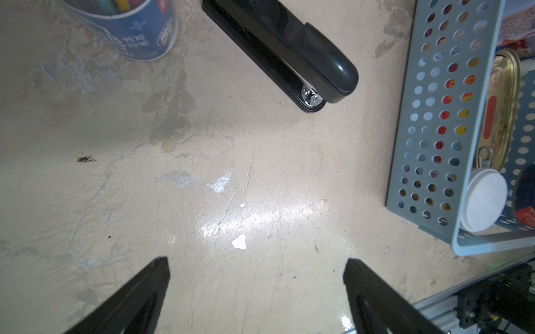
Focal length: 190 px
In the wrist view, the vertical jog that puts the tool tip in line with the light blue basket near (456, 29) is 4.5 inches up.
Distance from the fingertips to the black stapler near (311, 70): 5.5 inches.
In this image, the light blue basket near (456, 29) sits on the gripper's right.
